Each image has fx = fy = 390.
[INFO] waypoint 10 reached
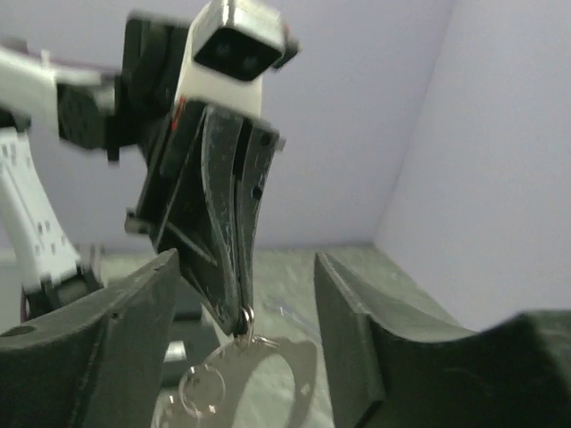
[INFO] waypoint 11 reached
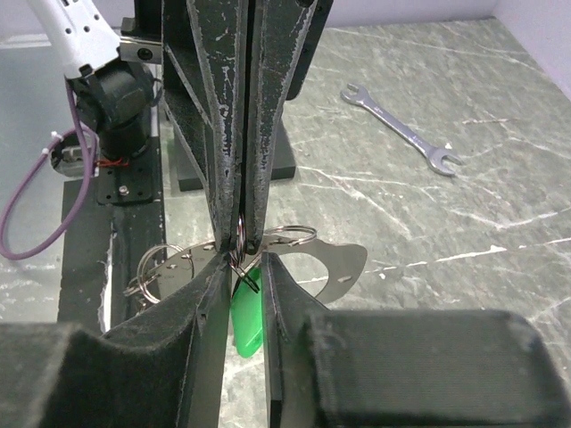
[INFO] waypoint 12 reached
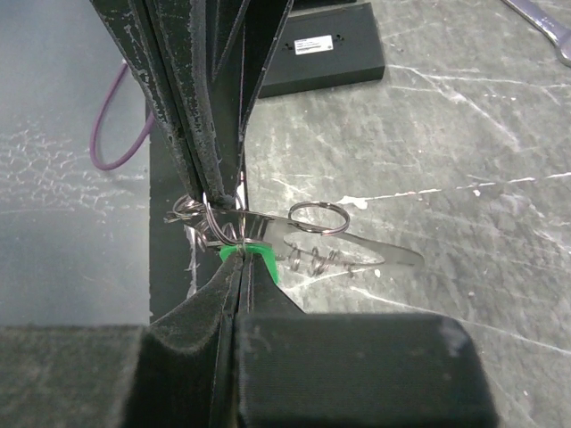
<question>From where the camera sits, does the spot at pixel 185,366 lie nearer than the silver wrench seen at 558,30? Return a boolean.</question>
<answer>true</answer>
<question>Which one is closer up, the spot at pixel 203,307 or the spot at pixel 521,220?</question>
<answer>The spot at pixel 203,307 sits closer.</answer>
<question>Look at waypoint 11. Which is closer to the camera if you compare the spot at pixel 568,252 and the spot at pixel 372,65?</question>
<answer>It looks like the spot at pixel 568,252 is nearer.</answer>
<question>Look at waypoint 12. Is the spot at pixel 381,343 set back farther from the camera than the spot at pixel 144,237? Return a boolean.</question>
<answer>false</answer>
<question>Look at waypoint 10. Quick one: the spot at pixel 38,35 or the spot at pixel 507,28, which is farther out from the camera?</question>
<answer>My answer is the spot at pixel 507,28.</answer>
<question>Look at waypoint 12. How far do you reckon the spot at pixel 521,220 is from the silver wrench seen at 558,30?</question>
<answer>24.9 cm or so.</answer>
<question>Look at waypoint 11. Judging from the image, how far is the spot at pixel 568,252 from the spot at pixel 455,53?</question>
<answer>Close to 42.0 cm.</answer>
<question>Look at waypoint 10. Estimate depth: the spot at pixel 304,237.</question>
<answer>Its depth is about 97.4 cm.</answer>
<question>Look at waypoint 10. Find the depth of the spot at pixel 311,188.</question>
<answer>Somewhere near 94.5 cm.</answer>
